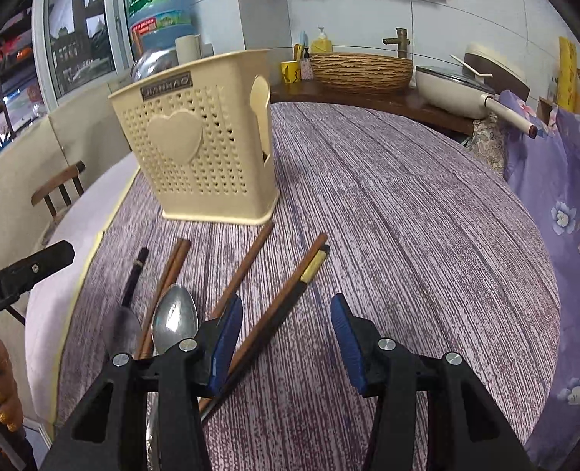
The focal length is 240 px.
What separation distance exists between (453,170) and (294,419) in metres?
0.36

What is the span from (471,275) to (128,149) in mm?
1189

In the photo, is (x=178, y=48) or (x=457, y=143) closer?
(x=457, y=143)

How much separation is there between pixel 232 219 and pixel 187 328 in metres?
0.12

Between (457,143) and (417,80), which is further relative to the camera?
(417,80)

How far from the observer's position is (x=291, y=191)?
26.0cm

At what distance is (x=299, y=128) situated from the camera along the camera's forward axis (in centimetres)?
39.7

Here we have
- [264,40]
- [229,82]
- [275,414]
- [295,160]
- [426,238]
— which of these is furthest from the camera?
[264,40]

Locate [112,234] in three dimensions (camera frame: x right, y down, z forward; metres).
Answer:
(-0.221, -0.002, 0.235)

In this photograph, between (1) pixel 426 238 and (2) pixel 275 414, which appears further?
(1) pixel 426 238

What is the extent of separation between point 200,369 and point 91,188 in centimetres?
49.0

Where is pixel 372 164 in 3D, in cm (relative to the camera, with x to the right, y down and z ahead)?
(11.1, -9.6, 29.4)

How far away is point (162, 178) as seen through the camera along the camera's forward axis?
0.21 m

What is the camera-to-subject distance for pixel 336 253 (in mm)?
192

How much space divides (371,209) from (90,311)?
0.986 ft

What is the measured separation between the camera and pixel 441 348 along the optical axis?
0.403 ft

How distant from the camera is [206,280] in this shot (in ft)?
0.60

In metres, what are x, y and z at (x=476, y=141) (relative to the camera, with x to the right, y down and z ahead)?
(0.554, -0.282, 0.497)

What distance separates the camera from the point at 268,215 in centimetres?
22.6

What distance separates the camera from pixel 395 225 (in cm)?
20.9

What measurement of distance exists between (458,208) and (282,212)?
20.3 cm

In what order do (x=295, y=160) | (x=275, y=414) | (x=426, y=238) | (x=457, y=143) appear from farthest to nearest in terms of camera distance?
1. (x=457, y=143)
2. (x=295, y=160)
3. (x=426, y=238)
4. (x=275, y=414)

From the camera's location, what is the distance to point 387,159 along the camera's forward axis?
0.995ft
